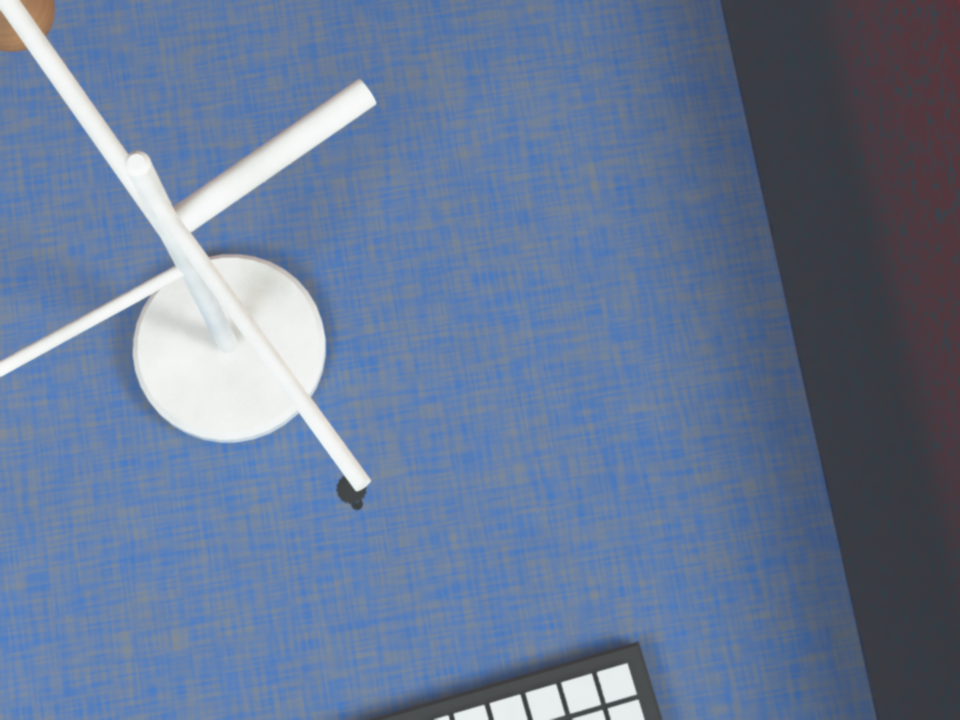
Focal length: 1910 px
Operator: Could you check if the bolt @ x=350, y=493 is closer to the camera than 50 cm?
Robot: No.
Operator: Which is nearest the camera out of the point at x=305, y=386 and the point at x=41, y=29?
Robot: point at x=41, y=29
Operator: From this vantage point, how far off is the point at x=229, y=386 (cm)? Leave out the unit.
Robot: 101.3
